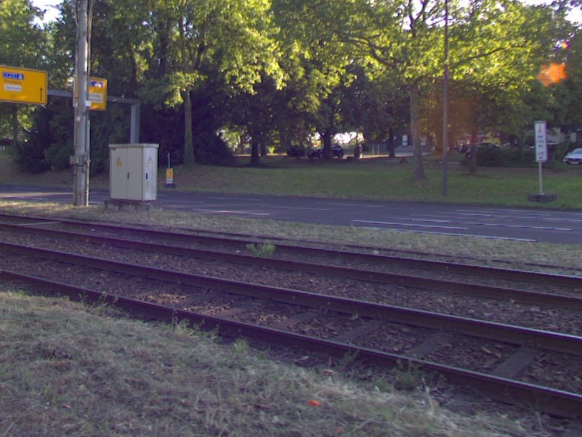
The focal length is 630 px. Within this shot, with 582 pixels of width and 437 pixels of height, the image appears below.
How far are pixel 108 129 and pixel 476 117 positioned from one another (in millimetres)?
26482

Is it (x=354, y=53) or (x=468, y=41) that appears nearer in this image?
(x=468, y=41)

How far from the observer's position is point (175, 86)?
40.1m

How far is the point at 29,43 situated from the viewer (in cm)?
4829

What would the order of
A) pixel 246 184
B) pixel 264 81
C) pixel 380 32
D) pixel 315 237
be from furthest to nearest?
pixel 264 81 → pixel 246 184 → pixel 380 32 → pixel 315 237

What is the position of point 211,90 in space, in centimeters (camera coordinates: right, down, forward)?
(-612, -958, 4736)

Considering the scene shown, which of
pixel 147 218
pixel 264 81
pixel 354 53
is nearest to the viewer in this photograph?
pixel 147 218

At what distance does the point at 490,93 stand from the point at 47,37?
1627 inches

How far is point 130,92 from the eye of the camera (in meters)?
46.0

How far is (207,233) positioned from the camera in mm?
13193

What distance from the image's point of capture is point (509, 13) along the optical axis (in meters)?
33.4

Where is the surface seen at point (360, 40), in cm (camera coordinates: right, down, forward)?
(360, -911, 3302)

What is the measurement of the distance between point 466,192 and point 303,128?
16718mm

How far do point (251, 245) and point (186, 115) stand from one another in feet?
111

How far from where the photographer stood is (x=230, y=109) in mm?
47248

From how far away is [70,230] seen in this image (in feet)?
46.8

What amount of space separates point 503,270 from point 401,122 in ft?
206

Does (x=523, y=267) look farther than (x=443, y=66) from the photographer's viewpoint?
No

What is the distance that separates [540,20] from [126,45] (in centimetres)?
2772

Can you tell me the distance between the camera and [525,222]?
61.6ft

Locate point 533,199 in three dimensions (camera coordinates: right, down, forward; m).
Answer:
(9.61, -0.82, 26.81)

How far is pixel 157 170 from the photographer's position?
637 inches

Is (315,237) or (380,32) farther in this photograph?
(380,32)
